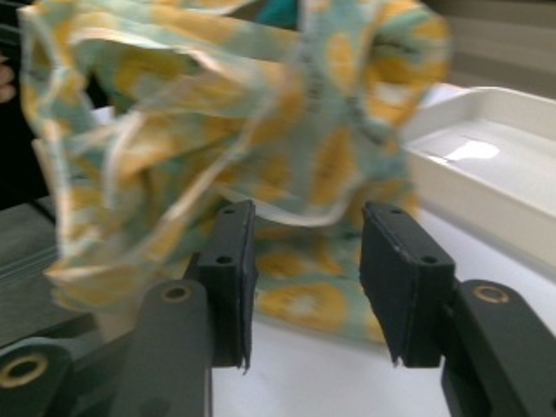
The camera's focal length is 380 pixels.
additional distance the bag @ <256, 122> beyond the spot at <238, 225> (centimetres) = 7.9
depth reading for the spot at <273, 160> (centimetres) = 18.9
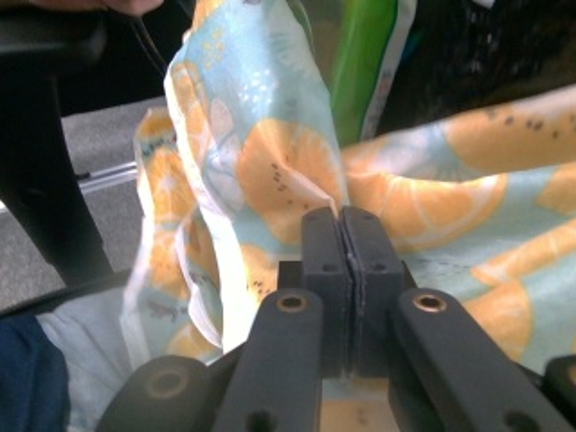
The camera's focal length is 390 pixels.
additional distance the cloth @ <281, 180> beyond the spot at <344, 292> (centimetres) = 3.5
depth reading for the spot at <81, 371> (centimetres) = 25.8
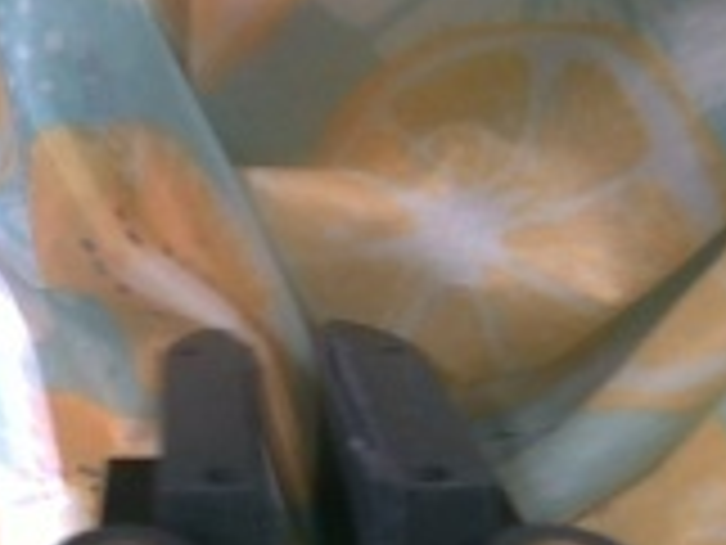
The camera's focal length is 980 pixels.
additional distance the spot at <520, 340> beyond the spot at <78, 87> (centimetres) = 2.0
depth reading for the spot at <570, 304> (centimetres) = 12.9
